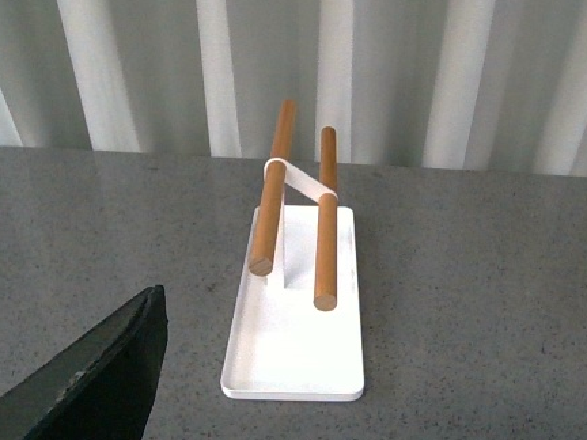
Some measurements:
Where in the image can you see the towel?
towel not found

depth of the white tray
0.451 m

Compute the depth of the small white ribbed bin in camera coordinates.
not in view

